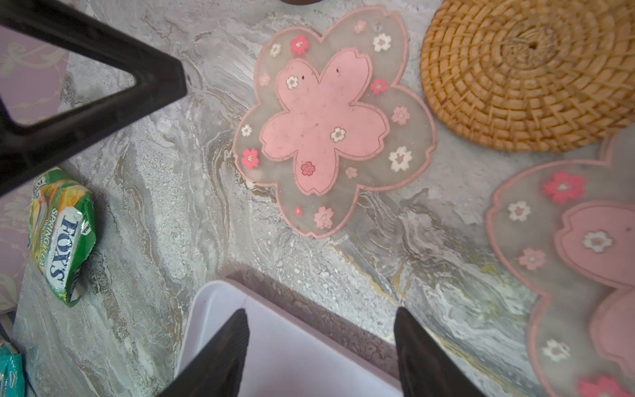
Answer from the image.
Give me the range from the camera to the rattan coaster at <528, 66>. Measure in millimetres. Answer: 117 millimetres
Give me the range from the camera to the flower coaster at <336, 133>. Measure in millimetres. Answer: 161 millimetres
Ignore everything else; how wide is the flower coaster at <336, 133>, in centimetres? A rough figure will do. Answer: 15 centimetres
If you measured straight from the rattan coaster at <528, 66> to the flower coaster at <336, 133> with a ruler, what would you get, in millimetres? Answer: 109 millimetres
